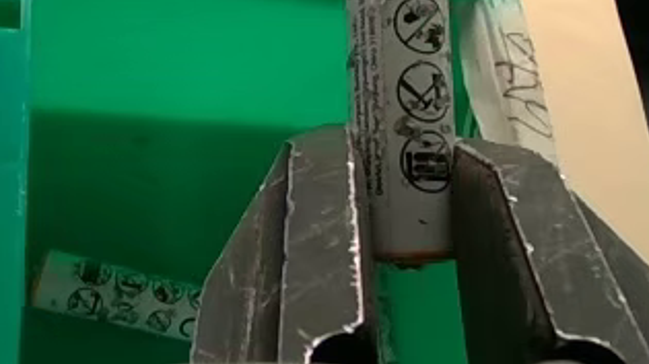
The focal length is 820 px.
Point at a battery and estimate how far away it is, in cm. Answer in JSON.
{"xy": [394, 70], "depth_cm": 10.5}
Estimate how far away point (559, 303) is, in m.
0.065
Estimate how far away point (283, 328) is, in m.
0.063
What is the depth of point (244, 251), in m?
0.074
